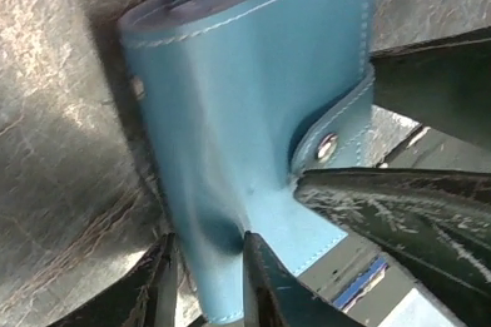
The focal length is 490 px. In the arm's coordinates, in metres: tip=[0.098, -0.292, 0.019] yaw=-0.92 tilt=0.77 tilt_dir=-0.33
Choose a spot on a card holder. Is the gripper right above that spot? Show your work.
Card holder: pixel (248, 57)
Spot straight below the gripper: (208, 249)
Offset right in the image ~ 0.006 m
Offset up in the image ~ 0.059 m
Image right, in the arm's axes = (cos(yaw), sin(yaw)) = (cos(-0.92), sin(-0.92)) = (0.606, -0.796)
Image up, in the arm's axes = (-sin(yaw), cos(yaw)) = (0.796, 0.606)
Move = offset right * image right + offset up * image up = 0.006 * (0.606, -0.796) + 0.059 * (0.796, 0.606) = (0.051, 0.031) m
New position = tip + move = (0.098, -0.292) + (0.051, 0.031) = (0.149, -0.261) m
Length of the move = sqrt(0.051**2 + 0.031**2) = 0.060 m
Lined up (within 0.02 m)? 0.060 >= 0.02, so no
